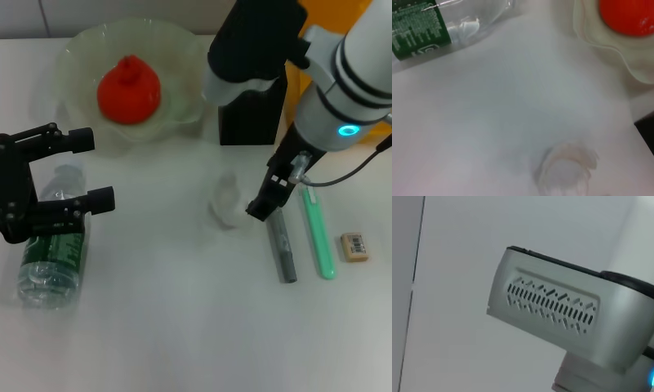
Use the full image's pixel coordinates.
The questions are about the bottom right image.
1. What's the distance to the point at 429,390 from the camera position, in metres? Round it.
Depth: 0.95 m.
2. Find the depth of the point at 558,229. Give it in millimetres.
It's about 902 mm away.
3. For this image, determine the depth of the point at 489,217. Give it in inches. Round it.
Around 36 in.
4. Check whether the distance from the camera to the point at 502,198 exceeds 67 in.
No
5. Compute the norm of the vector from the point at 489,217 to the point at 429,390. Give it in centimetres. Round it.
Estimated: 31 cm.
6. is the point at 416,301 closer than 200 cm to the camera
Yes
